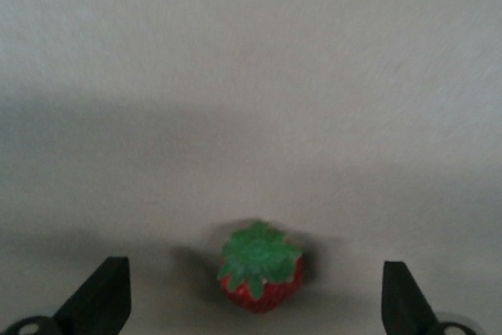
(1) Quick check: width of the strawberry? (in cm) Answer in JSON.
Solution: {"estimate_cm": 3.0}
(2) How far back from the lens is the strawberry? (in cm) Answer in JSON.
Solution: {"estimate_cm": 15.7}
